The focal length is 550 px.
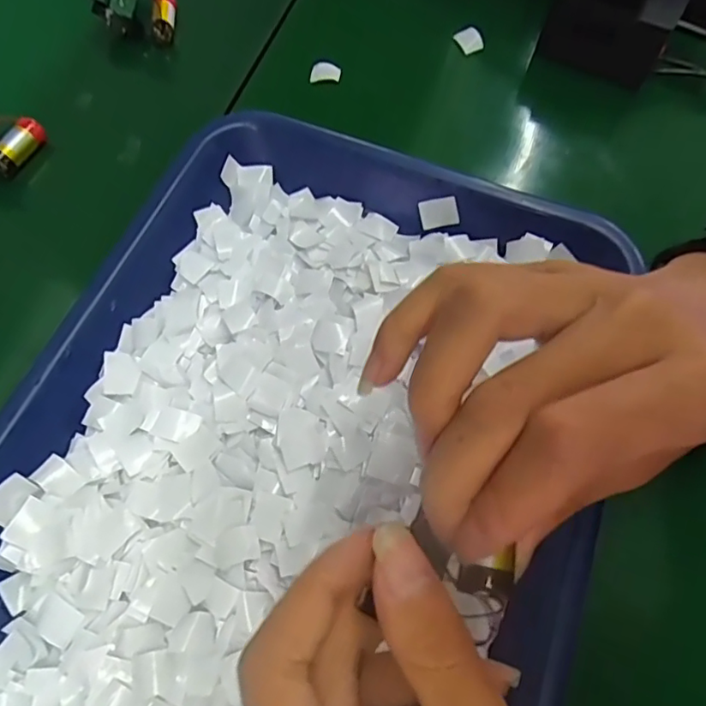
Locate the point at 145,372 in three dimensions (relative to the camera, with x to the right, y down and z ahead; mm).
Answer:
(-102, 9, 267)

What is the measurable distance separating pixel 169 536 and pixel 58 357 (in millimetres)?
94

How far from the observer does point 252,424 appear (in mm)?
262

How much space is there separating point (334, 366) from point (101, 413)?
11.2cm

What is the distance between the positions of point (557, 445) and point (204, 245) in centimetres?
22.9

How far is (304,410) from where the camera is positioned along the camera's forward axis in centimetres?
26.4

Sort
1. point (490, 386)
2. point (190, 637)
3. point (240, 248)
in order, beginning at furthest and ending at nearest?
point (240, 248), point (190, 637), point (490, 386)

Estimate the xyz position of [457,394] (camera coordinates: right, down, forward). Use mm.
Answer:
(28, 11, 146)

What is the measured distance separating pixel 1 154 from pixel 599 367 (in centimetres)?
34.1

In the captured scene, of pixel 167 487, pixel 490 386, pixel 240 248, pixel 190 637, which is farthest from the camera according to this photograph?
pixel 240 248

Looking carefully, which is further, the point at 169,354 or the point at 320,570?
the point at 169,354

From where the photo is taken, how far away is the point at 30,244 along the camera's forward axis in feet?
1.184

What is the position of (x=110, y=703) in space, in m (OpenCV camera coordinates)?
(-0.091, 0.132, 0.206)

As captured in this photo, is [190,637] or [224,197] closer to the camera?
[190,637]

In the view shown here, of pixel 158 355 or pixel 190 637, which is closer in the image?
pixel 190 637

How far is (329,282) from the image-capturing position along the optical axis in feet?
0.942

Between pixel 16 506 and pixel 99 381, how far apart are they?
6.2cm

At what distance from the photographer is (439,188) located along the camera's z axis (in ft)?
0.972

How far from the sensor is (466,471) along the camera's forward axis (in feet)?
0.468

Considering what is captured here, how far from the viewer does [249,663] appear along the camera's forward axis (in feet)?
0.430

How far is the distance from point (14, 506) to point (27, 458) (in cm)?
2.1

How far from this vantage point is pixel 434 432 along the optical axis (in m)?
0.152

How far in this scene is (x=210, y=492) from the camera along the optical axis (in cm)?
24.3
